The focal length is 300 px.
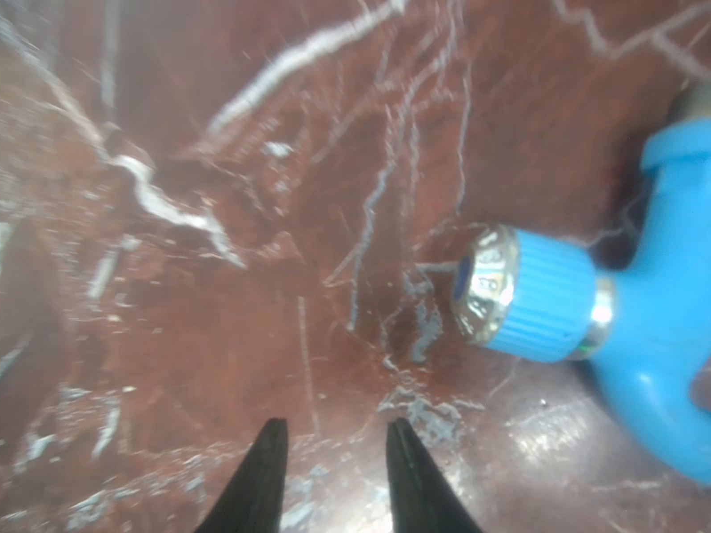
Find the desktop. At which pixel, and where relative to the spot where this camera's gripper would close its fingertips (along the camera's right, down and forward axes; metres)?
[192,323], offset (-0.084, -0.020, 0.063)

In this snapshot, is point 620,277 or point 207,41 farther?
point 207,41

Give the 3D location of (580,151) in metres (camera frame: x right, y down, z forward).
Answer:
(0.086, -0.041, 0.121)

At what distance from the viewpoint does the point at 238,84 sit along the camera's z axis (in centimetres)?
16.0

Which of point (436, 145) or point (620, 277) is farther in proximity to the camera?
point (436, 145)

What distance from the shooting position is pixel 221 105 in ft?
0.53

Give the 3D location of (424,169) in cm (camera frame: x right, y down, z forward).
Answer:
(3.0, -4.0, 13.5)

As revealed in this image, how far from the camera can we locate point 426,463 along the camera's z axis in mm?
76

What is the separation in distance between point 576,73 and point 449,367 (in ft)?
0.39

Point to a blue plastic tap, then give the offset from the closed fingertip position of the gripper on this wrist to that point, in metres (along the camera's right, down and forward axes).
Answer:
(654, 314), offset (0.091, -0.037, -0.004)

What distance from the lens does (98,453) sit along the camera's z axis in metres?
0.17

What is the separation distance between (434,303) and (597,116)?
0.297 feet

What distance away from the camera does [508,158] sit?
127 mm

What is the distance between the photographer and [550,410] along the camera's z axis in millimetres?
119

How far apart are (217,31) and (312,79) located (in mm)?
70

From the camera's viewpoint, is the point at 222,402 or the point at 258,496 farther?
the point at 222,402

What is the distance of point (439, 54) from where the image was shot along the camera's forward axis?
0.14m

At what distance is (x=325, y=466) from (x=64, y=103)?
273mm

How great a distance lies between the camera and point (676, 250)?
0.10 meters
